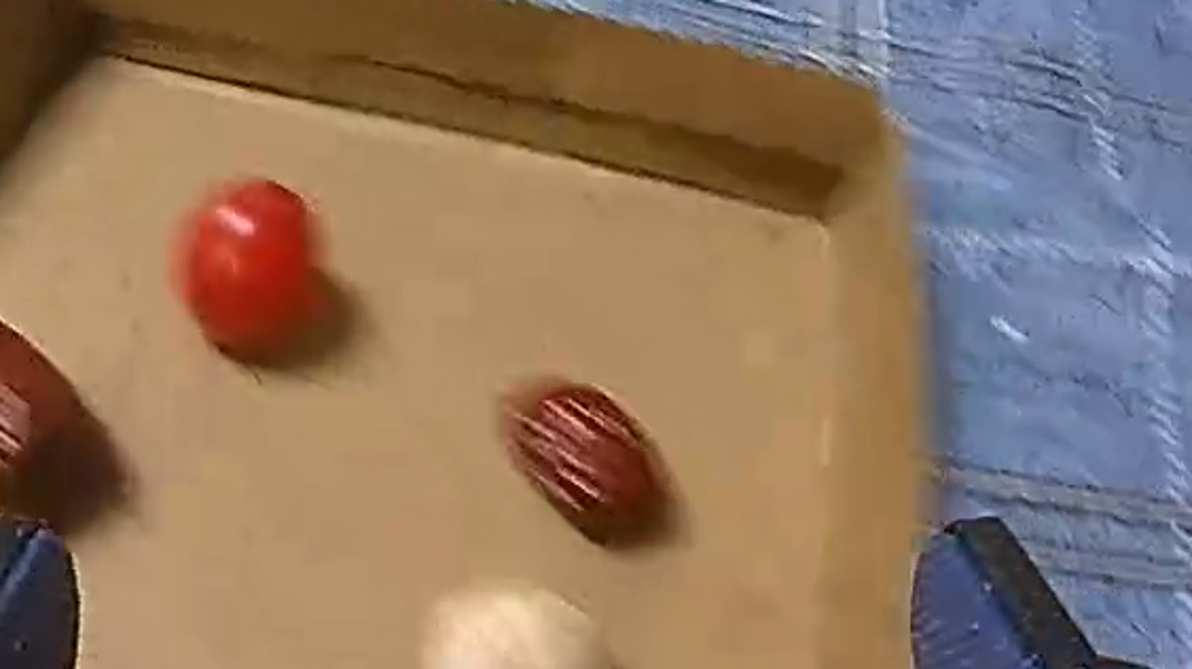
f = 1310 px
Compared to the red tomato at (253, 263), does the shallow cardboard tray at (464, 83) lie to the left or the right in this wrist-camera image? Right
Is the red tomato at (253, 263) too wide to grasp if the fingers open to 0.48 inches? Yes
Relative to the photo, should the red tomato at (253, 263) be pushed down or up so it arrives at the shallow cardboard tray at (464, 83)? Up
